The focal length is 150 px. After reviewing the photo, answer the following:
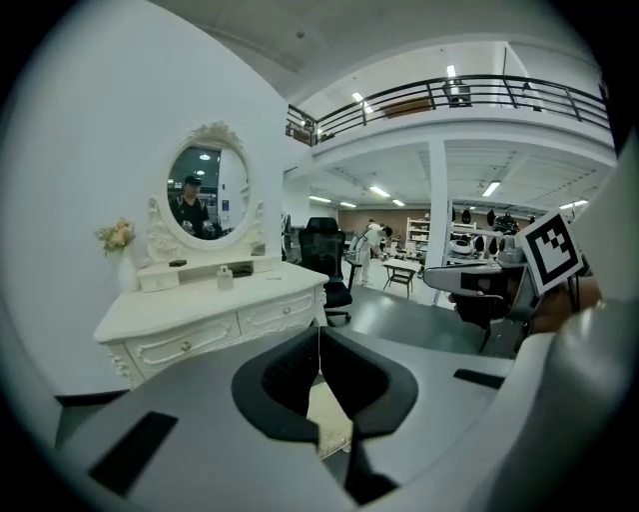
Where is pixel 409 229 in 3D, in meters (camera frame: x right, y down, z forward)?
(3.191, -0.848, 4.747)

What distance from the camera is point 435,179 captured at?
1700mm

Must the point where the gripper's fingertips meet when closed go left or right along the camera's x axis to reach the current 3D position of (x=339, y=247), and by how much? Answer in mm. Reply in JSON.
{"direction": "right", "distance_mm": 245}

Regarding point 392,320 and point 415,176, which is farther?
point 415,176

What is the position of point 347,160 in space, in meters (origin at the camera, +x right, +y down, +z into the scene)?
(0.637, -1.962, 2.859)

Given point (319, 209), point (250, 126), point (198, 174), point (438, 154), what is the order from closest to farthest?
point (198, 174), point (250, 126), point (438, 154), point (319, 209)

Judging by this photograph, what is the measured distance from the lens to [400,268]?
265.5 centimetres

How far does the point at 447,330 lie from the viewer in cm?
131.9

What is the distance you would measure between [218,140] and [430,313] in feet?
9.147

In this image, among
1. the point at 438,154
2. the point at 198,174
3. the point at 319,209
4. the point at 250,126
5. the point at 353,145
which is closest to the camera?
the point at 198,174

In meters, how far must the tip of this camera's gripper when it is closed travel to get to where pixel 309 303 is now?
0.671

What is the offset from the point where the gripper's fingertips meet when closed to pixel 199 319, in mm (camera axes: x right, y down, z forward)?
(-389, 158, 284)

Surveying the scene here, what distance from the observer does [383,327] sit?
1.514m

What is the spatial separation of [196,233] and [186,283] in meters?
0.271

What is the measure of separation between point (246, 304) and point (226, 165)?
2.600ft

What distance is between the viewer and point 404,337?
1.317m

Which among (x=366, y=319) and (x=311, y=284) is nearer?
(x=311, y=284)

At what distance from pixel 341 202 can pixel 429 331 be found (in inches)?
166.55

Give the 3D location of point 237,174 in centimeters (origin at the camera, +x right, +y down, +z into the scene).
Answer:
(-48.7, -48.3, 79.7)

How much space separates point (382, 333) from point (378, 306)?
0.614m

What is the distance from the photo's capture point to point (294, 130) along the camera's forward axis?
2.816 meters

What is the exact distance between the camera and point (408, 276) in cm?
278.9

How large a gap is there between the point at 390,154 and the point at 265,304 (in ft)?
10.345

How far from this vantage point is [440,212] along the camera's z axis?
5.711ft

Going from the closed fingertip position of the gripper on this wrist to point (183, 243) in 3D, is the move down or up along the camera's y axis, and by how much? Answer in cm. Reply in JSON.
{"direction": "up", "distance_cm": 10.7}

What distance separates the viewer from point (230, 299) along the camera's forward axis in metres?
0.527

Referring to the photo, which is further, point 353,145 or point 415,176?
point 415,176
